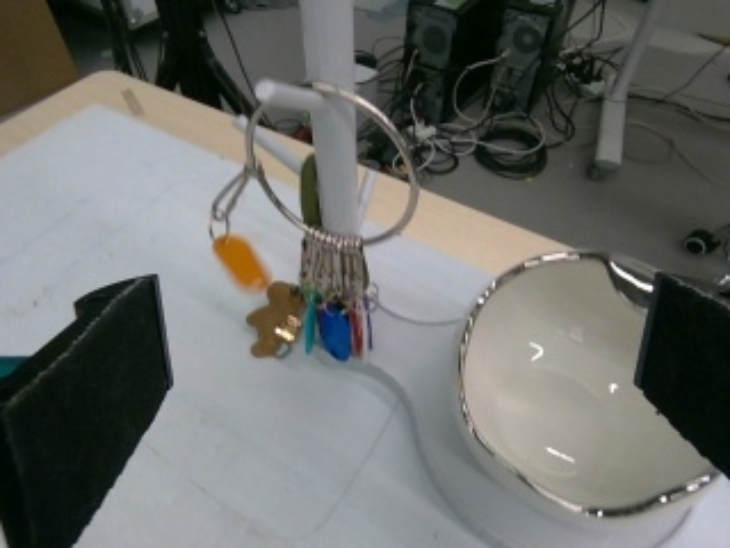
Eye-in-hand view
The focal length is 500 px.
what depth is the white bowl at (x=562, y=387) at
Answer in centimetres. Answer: roughly 29.7 cm
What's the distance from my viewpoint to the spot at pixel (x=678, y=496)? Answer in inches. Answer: roughly 8.1 in
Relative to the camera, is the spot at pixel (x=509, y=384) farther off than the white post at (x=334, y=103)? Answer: yes
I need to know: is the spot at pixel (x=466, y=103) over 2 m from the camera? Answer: no
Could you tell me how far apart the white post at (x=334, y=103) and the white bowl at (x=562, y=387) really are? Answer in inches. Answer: roughly 8.3 in
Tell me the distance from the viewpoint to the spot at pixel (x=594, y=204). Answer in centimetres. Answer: roughly 139.4 cm
